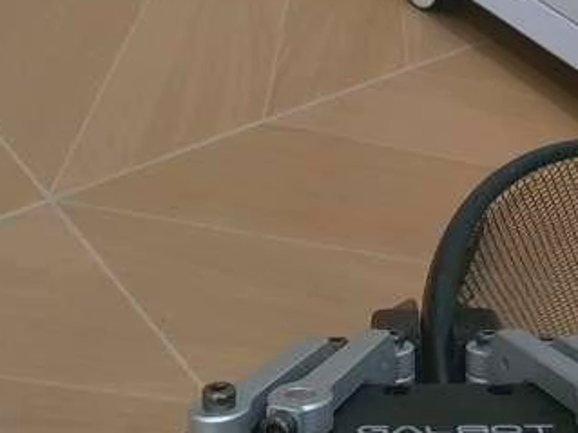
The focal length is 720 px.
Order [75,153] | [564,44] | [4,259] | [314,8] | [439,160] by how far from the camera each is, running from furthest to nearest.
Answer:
1. [314,8]
2. [564,44]
3. [439,160]
4. [75,153]
5. [4,259]

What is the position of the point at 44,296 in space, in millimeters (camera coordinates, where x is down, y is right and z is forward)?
(50, -153, 486)

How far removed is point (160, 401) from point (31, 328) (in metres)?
0.093

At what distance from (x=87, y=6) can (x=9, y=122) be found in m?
0.196

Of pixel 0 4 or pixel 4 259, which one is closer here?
pixel 4 259

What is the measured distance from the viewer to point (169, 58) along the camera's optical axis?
694 millimetres

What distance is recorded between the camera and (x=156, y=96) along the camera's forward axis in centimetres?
65.0

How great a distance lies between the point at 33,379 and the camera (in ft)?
1.461

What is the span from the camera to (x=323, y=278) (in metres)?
0.536

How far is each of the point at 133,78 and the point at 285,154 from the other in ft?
0.520

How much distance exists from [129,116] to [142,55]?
9.4 cm

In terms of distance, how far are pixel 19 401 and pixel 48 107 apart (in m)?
0.267

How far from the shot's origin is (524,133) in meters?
0.721

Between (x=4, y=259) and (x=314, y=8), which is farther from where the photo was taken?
(x=314, y=8)

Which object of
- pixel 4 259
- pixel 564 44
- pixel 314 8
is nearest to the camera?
pixel 4 259

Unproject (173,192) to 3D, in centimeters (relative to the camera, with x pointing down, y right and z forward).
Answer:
(-1.9, -8.8, 57.0)

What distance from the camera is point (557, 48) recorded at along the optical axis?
732 mm

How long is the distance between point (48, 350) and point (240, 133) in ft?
0.835

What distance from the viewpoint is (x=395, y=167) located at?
642 mm

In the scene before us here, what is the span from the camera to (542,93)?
78.4 cm

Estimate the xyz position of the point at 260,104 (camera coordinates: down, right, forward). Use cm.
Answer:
(-10.5, -2.6, 67.2)

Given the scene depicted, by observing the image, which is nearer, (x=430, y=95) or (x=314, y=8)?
(x=430, y=95)

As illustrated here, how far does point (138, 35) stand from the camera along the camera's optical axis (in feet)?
2.341
